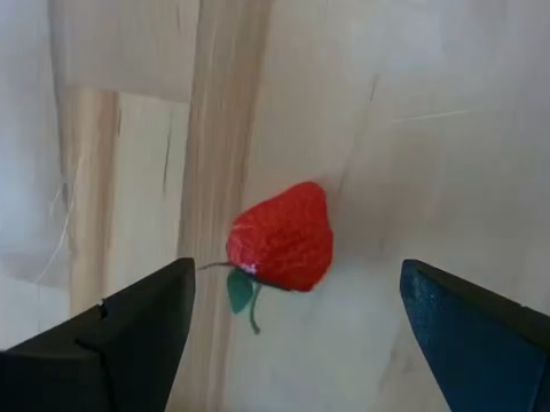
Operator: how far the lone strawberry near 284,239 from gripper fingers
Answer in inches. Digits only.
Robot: 0.4
